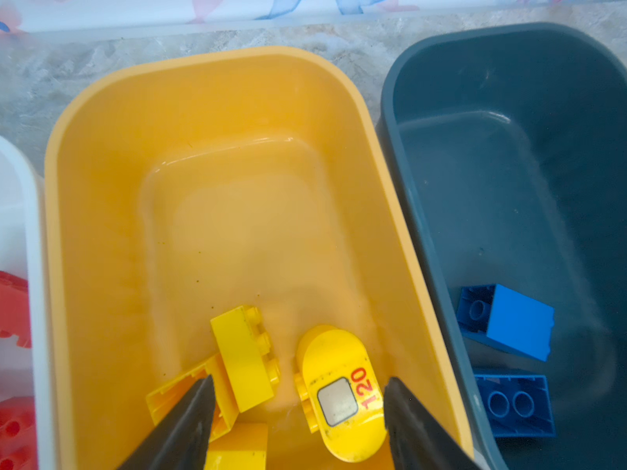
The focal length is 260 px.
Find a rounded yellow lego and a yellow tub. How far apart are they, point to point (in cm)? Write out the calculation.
Rounded yellow lego: at (339, 427), depth ≈ 13.9 cm
Yellow tub: at (62, 252), depth ≈ 11.8 cm
Offset across the image ≈ 15.4 cm
Depth offset = 13.9 − 11.8 = 2.1 cm
Total distance = √(offset across the image² + depth offset²) = √(15.4² + 2.1²) = 15.5 cm
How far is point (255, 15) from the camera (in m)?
0.25
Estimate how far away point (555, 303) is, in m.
0.20
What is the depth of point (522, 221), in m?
0.21
